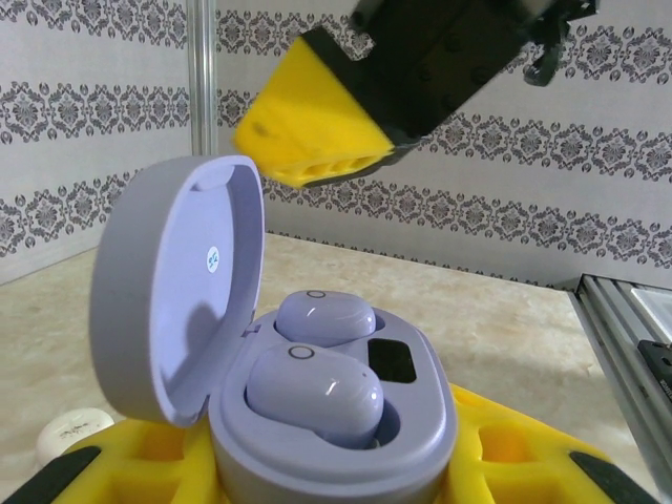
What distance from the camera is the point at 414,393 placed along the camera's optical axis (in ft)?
0.22

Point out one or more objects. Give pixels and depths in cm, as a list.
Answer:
- lilac charging case (326,464): 5.2 cm

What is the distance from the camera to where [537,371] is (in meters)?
0.43

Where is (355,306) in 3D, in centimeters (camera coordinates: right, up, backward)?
(0.6, -1.1, -9.0)

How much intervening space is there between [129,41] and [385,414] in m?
0.74

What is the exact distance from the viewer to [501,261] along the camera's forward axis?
731 millimetres

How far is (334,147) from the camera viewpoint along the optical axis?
0.15 meters

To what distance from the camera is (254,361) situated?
0.07 m

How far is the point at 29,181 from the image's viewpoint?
0.52 meters

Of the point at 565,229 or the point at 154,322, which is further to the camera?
the point at 565,229

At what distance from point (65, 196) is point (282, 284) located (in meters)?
0.33

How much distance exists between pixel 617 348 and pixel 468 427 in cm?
55.5

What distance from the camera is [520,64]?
62.1 centimetres

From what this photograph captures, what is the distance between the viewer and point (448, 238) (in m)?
0.75

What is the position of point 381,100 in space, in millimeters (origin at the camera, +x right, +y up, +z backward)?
(22, 64, -169)

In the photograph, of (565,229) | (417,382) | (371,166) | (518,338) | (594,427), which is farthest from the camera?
(565,229)

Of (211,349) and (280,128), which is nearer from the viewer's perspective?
(211,349)

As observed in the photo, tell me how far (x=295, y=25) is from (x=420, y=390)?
76.9 cm
